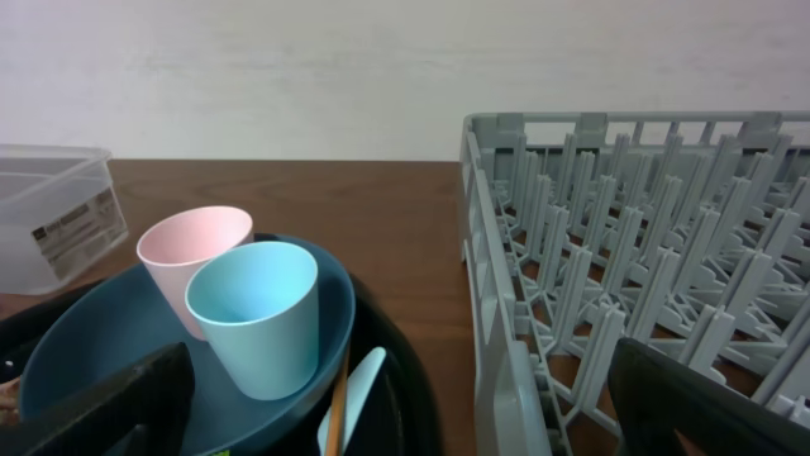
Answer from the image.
**Question:** From which side should air be blown at the dark blue plate near [119, 323] to move it away from the photo's middle, left or right?
**Answer:** Right

**Question:** To centre the dishwasher rack near [634, 234] in the shot, which way should the camera pan, left or right?
**Answer:** Right

**Question:** For a person facing the camera, which one is on their right, the chopstick near [338, 394] or the pinkish cup near [200, 232]?
**Answer:** The pinkish cup

**Question:** Sweeping your eyes left to right across the picture, which one do you see second, the chopstick near [338, 394] or the pinkish cup near [200, 232]?
**Answer:** The chopstick

